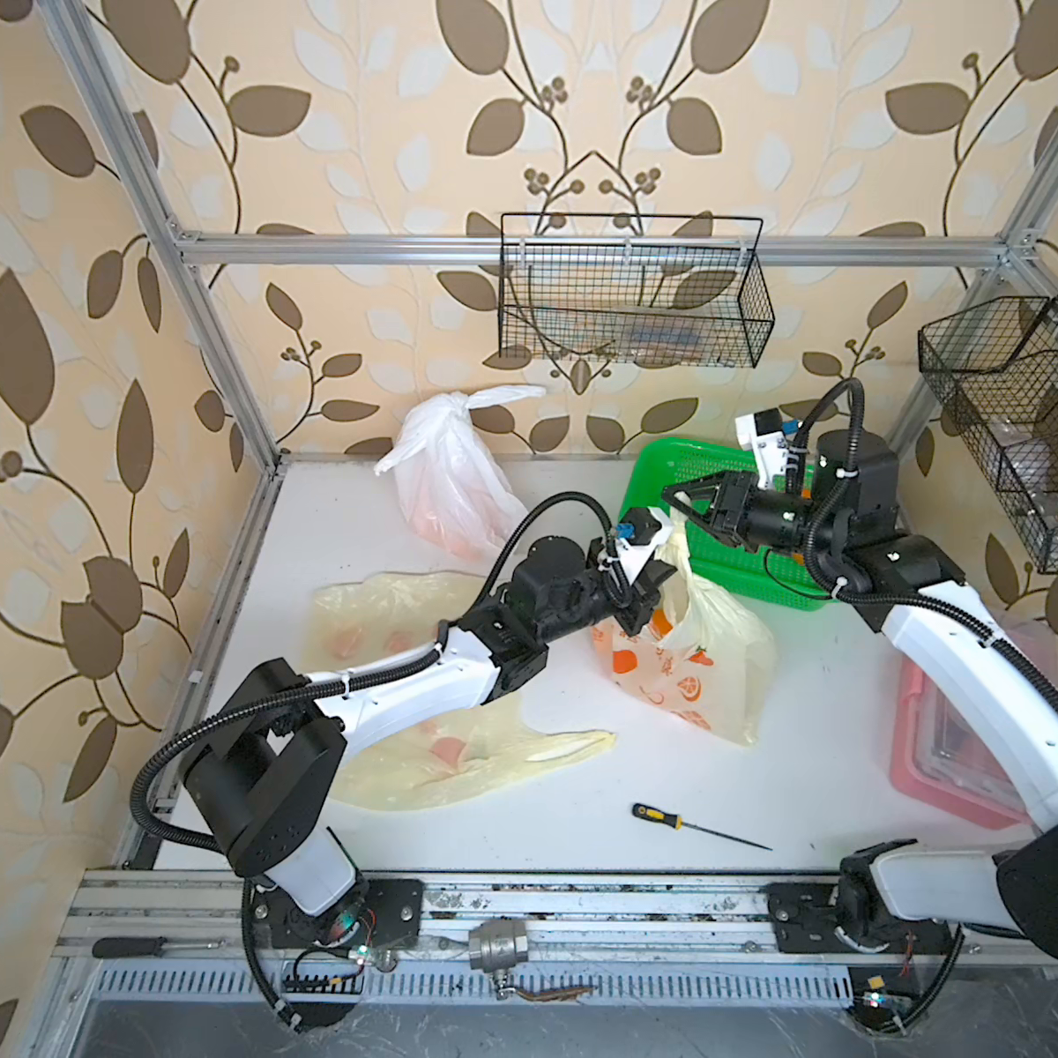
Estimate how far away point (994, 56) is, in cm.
76.8
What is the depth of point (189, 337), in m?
1.02
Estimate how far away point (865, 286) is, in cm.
98.5
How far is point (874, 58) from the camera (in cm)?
76.5
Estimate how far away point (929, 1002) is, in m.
0.69
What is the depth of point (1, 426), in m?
0.67
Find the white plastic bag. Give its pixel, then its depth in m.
(458, 498), 1.002 m
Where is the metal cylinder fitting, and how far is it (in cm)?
(498, 944), 70.0 cm
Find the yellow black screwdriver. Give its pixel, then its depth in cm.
(653, 814), 82.1 cm
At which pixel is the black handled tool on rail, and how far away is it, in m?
(137, 947), 0.718 m
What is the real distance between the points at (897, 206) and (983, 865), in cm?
82.9
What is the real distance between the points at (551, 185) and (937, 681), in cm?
75.0
